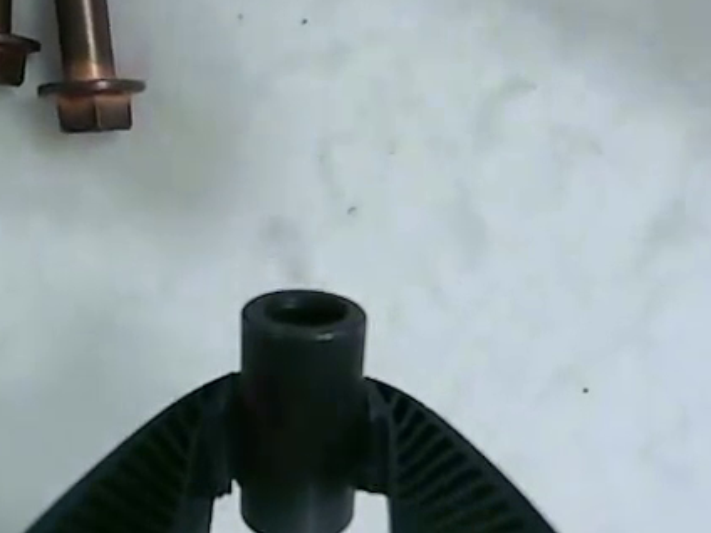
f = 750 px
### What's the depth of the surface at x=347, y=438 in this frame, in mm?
I'd say 119 mm.

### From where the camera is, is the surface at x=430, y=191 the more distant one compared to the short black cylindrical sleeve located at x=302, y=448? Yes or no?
Yes.

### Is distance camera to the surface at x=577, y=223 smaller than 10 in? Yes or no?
Yes.

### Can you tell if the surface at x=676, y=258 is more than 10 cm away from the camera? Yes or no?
Yes.

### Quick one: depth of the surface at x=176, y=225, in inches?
Its depth is about 6.5 in.

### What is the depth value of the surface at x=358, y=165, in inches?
6.5 in, roughly.

